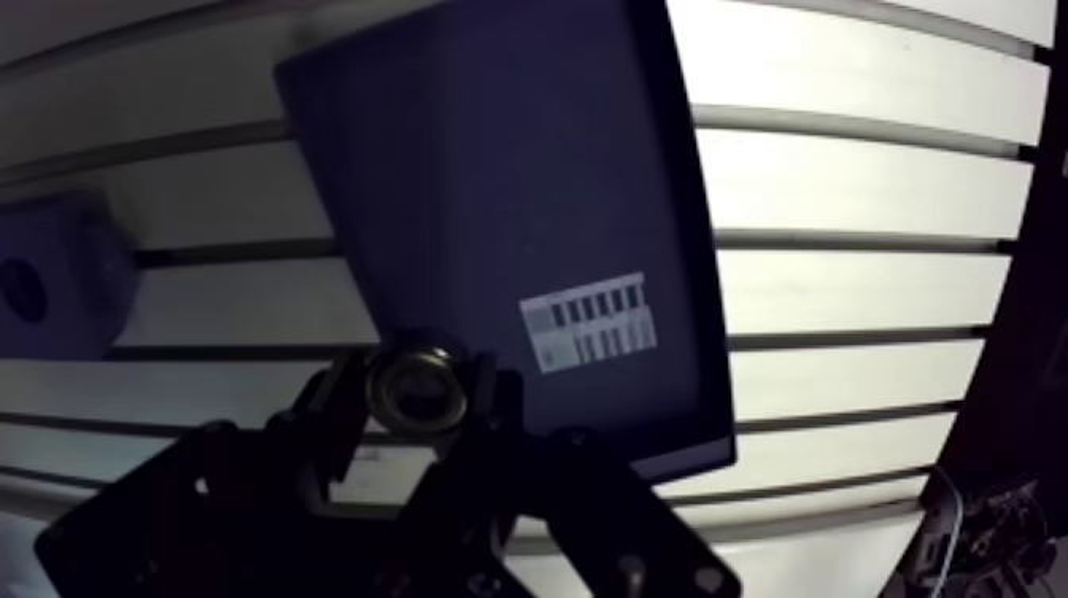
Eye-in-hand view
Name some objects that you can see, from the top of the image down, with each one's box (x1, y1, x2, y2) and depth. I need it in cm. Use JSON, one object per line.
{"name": "dark blue box", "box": [277, 0, 734, 480], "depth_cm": 21.8}
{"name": "purple block with hole", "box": [0, 192, 138, 359], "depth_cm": 21.0}

